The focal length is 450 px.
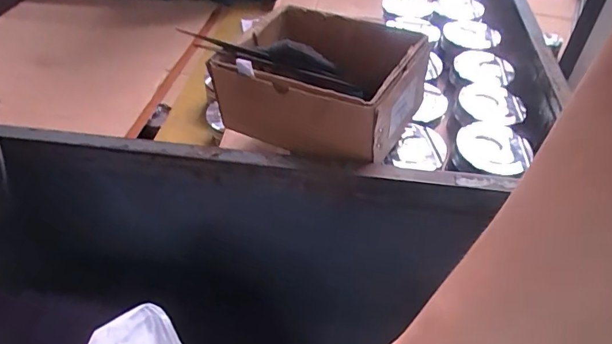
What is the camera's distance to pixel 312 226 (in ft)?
1.654

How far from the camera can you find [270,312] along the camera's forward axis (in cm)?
60.0

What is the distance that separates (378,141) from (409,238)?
0.377 feet

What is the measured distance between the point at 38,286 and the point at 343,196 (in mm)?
346

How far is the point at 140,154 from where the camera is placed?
44.6cm

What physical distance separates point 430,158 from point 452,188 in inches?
3.34

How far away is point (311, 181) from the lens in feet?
1.472

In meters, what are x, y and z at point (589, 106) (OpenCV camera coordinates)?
(0.085, -0.020, 0.136)

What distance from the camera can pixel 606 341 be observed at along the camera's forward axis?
5.14 inches

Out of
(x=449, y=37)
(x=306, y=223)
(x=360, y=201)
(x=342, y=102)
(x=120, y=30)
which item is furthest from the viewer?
(x=120, y=30)

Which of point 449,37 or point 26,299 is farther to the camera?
point 449,37

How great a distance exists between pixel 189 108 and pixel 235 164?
1.048 ft

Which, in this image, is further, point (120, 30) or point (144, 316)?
point (120, 30)

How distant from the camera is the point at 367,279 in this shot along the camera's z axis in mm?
534

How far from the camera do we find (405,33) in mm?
451

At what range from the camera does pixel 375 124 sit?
407 mm

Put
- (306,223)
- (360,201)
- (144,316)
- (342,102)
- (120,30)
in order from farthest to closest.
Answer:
(120,30)
(306,223)
(360,201)
(342,102)
(144,316)

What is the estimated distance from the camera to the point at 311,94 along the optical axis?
422 mm

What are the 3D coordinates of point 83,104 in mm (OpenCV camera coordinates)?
(-397, -120, 796)

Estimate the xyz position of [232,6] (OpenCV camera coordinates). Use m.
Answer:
(-0.154, -0.344, 0.934)

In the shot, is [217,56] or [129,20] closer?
[217,56]

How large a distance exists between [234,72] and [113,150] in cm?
14.3

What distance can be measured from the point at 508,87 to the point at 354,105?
0.318 m
